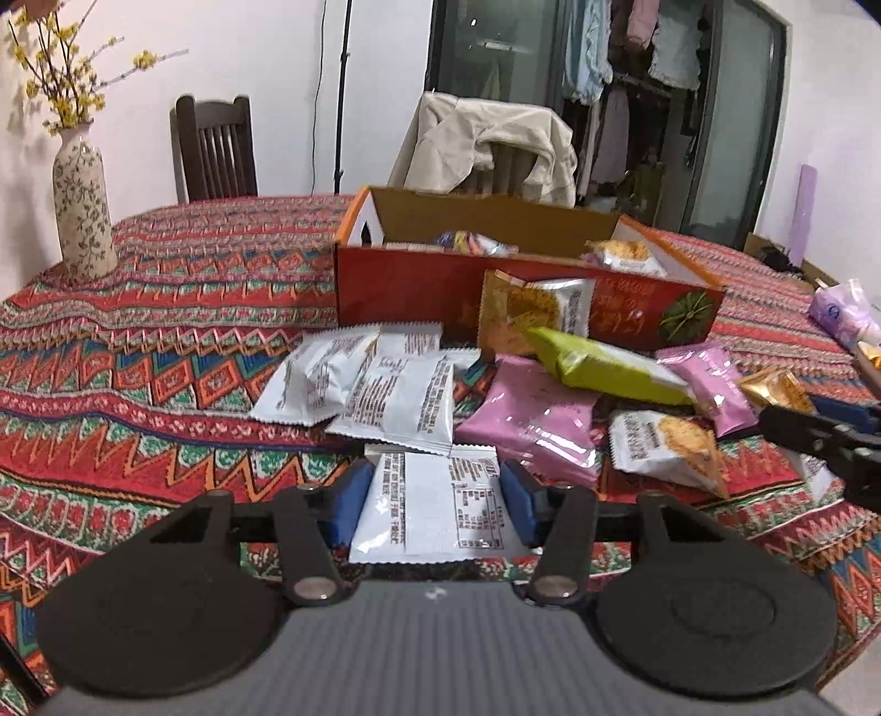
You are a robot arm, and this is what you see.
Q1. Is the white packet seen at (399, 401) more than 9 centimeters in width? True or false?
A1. false

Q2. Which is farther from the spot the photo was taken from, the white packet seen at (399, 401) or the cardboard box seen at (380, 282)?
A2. the cardboard box

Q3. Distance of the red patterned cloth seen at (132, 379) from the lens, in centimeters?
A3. approximately 22.9 centimeters

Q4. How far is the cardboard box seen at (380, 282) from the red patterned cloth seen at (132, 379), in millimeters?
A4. approximately 189 millimeters

